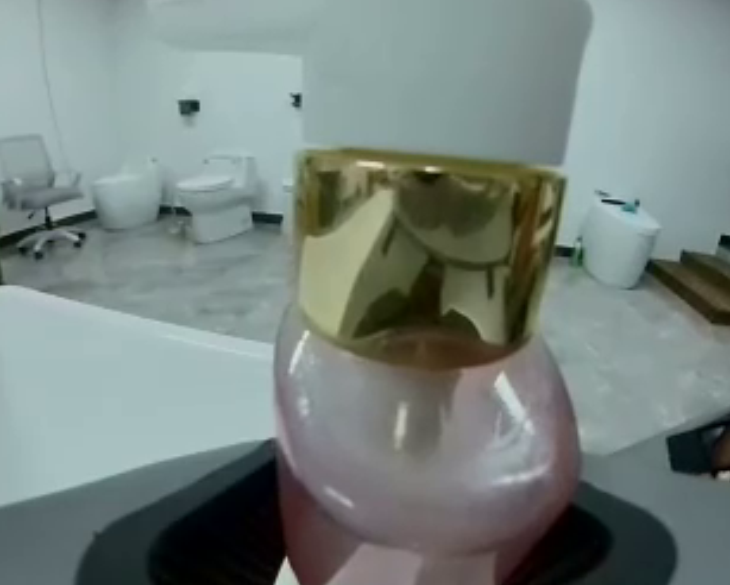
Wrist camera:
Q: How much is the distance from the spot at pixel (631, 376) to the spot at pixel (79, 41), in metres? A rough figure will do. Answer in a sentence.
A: The distance of the spot at pixel (631, 376) from the spot at pixel (79, 41) is about 4.8 metres.
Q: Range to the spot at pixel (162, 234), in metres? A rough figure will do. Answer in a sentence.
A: The distance from the camera to the spot at pixel (162, 234) is 2.7 metres.
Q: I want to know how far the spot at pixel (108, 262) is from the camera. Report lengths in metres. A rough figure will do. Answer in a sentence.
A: From the lens, the spot at pixel (108, 262) is about 2.1 metres away.
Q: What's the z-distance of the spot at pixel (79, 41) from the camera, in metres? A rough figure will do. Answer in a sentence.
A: Seen from the camera, the spot at pixel (79, 41) lies at a depth of 2.4 metres.
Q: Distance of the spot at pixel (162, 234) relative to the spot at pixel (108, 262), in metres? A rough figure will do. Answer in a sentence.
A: Taking depth into account, the spot at pixel (108, 262) and the spot at pixel (162, 234) are 0.7 metres apart.
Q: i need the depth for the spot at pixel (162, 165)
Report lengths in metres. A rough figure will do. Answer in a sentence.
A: In camera coordinates, the spot at pixel (162, 165) has a depth of 3.1 metres.
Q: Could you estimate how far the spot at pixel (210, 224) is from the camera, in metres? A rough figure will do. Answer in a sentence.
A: From the look of it, the spot at pixel (210, 224) is 2.5 metres from the camera.
